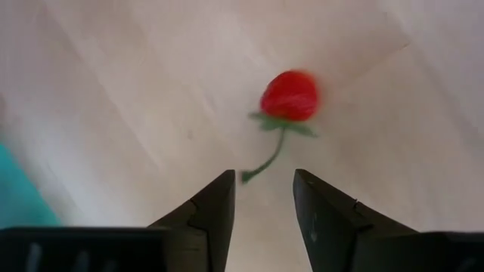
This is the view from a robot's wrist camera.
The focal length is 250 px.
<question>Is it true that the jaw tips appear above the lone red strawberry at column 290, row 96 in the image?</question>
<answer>no</answer>
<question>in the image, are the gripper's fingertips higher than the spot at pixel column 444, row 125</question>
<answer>no</answer>
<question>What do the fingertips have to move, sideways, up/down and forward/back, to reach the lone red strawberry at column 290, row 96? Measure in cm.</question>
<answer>0.9 cm to the right / 3.7 cm up / 0.6 cm forward</answer>
